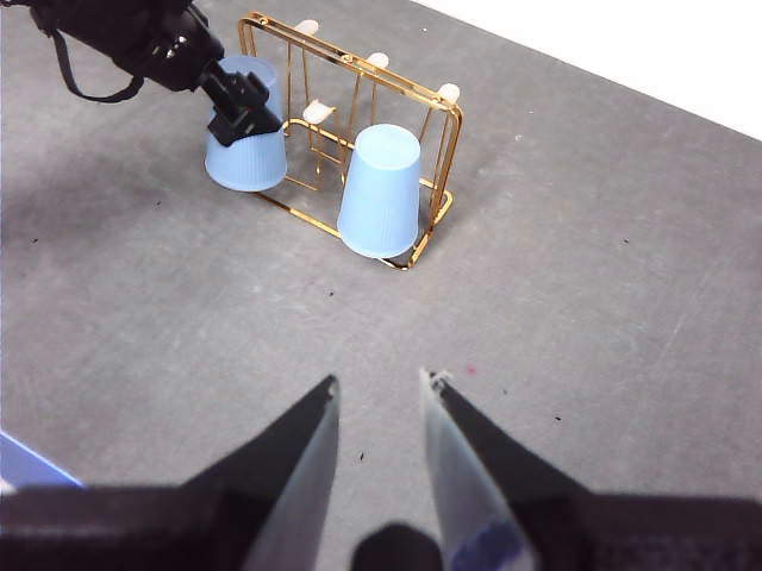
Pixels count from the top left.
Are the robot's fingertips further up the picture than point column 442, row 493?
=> yes
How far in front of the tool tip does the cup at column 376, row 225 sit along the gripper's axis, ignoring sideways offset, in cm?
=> 35.9
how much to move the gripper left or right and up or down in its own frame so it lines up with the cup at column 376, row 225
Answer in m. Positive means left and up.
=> [0.011, -0.055]
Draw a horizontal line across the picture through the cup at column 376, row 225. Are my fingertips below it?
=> yes
